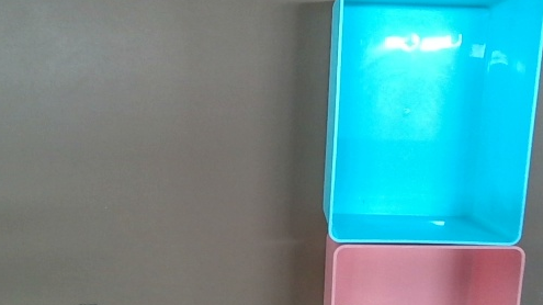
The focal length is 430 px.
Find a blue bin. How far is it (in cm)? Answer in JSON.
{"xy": [437, 51], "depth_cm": 58.9}
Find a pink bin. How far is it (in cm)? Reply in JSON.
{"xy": [442, 302], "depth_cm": 63.2}
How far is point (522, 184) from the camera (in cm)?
51.1
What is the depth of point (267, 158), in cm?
60.4
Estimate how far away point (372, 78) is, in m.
0.593
